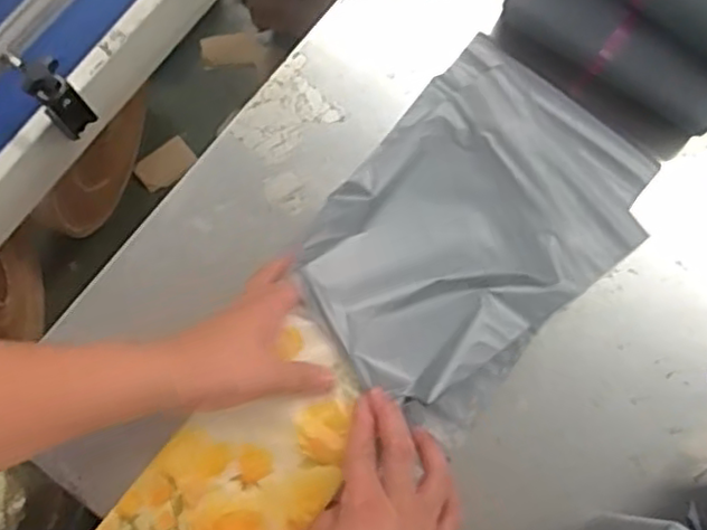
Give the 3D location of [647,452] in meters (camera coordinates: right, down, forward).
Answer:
(0.264, 0.169, 0.663)

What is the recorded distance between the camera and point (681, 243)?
0.731 metres

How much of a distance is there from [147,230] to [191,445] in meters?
0.239

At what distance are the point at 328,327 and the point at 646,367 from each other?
31.2 centimetres

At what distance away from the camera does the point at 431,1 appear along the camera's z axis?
793 millimetres

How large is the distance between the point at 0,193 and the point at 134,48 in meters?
0.254

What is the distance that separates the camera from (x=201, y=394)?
19.77 inches

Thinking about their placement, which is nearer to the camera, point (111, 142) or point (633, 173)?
point (633, 173)

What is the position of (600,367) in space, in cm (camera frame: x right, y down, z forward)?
(23.0, 9.5, 68.5)

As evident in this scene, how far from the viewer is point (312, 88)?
752 millimetres

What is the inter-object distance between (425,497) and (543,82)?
450mm

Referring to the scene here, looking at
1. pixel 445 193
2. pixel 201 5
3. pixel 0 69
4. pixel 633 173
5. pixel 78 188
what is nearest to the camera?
pixel 445 193

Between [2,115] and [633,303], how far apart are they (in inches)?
29.18

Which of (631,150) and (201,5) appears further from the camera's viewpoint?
(201,5)

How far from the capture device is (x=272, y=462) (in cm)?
55.9

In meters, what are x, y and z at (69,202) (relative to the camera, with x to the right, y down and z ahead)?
(-0.547, -0.120, 1.389)

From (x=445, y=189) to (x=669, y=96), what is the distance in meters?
0.255

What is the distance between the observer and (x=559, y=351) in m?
0.691

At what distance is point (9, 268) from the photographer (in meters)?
1.294

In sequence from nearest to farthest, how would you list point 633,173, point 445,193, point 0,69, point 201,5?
1. point 445,193
2. point 633,173
3. point 0,69
4. point 201,5

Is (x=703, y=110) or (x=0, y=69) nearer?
(x=703, y=110)

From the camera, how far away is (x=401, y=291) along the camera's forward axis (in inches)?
24.18

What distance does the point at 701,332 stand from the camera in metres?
0.703
